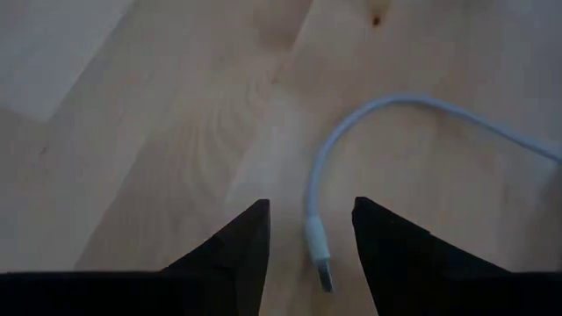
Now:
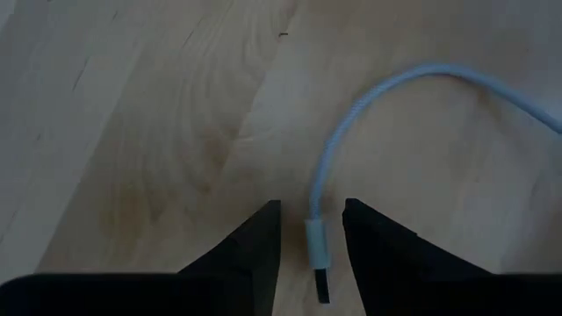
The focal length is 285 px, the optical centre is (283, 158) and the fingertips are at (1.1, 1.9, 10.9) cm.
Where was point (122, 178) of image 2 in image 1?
[148, 197]
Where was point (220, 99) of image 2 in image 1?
[229, 132]
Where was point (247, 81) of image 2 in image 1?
[250, 116]
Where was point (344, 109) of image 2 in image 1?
[326, 133]
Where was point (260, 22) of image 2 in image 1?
[258, 75]
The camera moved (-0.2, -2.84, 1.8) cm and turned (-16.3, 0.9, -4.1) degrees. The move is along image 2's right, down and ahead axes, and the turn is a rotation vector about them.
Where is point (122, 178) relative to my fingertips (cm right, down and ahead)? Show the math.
In image 1: (148, 197)
Lens distortion: small
With the camera's turn undone = (148, 197) rotated by (16.3, -0.9, 4.1) degrees = (142, 105)
Parallax in y = 105 - 178 = -73 px
Pixels from centre = 105 - 158 = -53 px
Depth = (focal length × move down - pixels from centre × move ahead) / parallax = (285 × (-2.84) - (-53) × 1.8) / (-73) = (-809.4 - (-95.4)) / (-73) = -714 / (-73) = 9.8 cm
Right of the camera = (x - centre x) × depth / focal length = (122 - 283) × 9.8 / 285 = -5.5 cm
Down from the camera = (y - centre y) × depth / focal length = (178 - 158) × 9.8 / 285 = 0.7 cm
From the fingertips = (right, down, depth) - fingertips = (-5.5, 0.7, 9.8) - (1.1, 1.9, 10.9) = (-6.6, -1.2, -1.1) cm
Is that point where the fingertips would close? no
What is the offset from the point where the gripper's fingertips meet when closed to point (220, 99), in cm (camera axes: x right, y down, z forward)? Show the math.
In image 1: (229, 132)
Lens distortion: small
With the camera's turn undone = (229, 132) rotated by (16.3, -0.9, 4.1) degrees = (225, 41)
Parallax in y = 41 - 99 = -58 px
Pixels from centre = 41 - 158 = -117 px
Depth = (focal length × move down - pixels from centre × move ahead) / parallax = (285 × (-2.84) - (-117) × 1.8) / (-58) = (-809.4 - (-210.6)) / (-58) = -598.8 / (-58) = 10.3 cm
Right of the camera = (x - centre x) × depth / focal length = (220 - 283) × 10.3 / 285 = -2.3 cm
Down from the camera = (y - centre y) × depth / focal length = (99 - 158) × 10.3 / 285 = -2.1 cm
From the fingertips = (right, down, depth) - fingertips = (-2.3, -2.1, 10.3) - (1.1, 1.9, 10.9) = (-3.4, -4.0, -0.6) cm
Is that point where the fingertips would close? no
